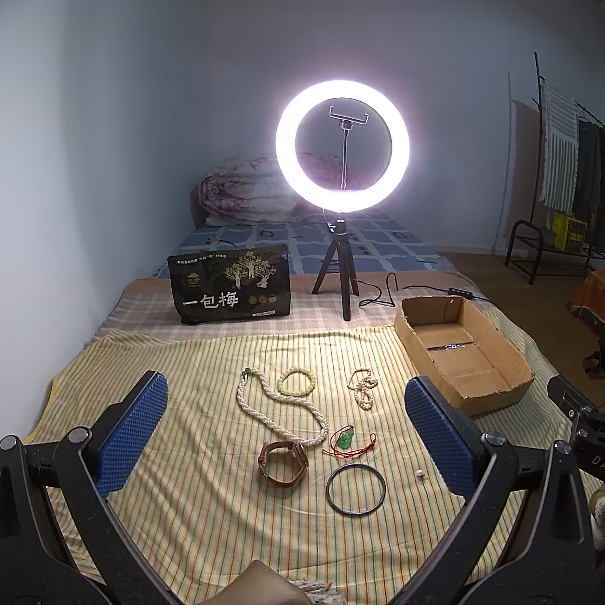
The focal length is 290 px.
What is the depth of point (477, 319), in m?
0.463
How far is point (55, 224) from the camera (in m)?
0.390
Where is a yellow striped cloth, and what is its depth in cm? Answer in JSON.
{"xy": [195, 505], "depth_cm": 24.6}
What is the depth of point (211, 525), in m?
0.225
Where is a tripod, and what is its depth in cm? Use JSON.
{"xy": [340, 246], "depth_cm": 56.4}
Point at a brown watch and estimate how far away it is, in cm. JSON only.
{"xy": [291, 446], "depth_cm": 31.0}
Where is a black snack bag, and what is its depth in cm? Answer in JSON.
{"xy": [218, 284], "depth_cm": 54.5}
